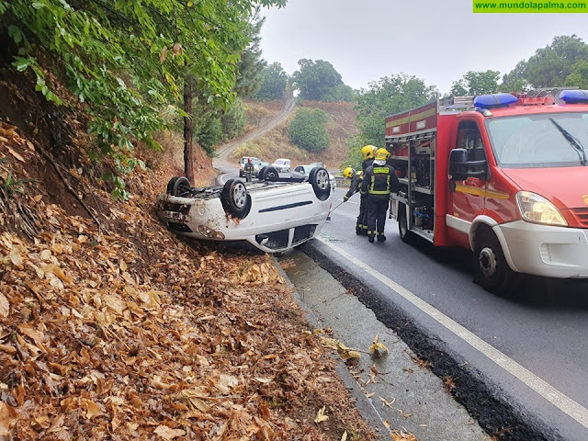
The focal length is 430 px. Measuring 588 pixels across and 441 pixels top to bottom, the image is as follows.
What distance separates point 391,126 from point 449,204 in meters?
3.33

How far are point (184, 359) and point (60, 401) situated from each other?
39.0 inches

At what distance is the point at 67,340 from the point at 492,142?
509cm

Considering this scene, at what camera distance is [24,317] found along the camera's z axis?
2482 mm

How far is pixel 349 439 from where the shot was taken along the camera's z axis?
99.7 inches

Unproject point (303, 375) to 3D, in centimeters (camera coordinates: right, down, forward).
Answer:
(7, 115, 317)

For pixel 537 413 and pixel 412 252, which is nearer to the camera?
pixel 537 413

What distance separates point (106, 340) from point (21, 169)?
2.17 m

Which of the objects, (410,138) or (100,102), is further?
(410,138)

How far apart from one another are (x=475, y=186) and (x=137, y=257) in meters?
4.23

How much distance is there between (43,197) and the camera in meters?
4.11

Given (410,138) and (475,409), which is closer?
(475,409)

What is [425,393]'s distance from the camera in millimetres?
3291

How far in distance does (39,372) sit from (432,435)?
7.77ft

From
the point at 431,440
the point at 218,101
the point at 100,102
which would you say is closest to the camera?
the point at 431,440

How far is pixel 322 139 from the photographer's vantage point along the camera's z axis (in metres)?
72.4

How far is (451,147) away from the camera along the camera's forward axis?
20.9ft

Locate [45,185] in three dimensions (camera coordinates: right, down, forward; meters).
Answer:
(-2.47, -0.35, 4.26)

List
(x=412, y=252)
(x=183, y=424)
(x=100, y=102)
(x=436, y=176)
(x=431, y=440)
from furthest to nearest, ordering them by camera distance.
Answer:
1. (x=412, y=252)
2. (x=436, y=176)
3. (x=100, y=102)
4. (x=431, y=440)
5. (x=183, y=424)

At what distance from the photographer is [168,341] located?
318cm

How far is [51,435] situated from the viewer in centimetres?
186

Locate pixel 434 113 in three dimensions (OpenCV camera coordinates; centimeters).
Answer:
(214, -164, 654)

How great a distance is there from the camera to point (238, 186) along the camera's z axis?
6.17m
